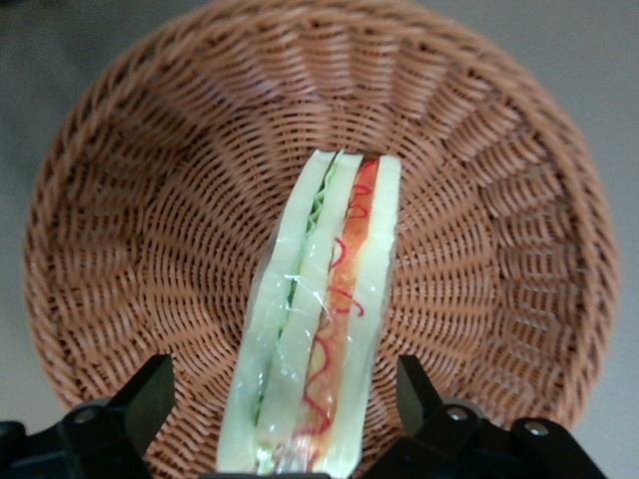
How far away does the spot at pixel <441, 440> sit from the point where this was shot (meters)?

The camera is 0.10 m from the spot at pixel <441, 440>.

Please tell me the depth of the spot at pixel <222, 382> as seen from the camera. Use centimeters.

Approximately 25 cm.

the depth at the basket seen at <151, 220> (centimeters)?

Estimated at 23 cm.

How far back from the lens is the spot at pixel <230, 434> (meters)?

Looks like 0.12 m.

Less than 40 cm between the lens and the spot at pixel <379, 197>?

Yes.

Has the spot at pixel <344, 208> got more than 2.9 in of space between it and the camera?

Yes.

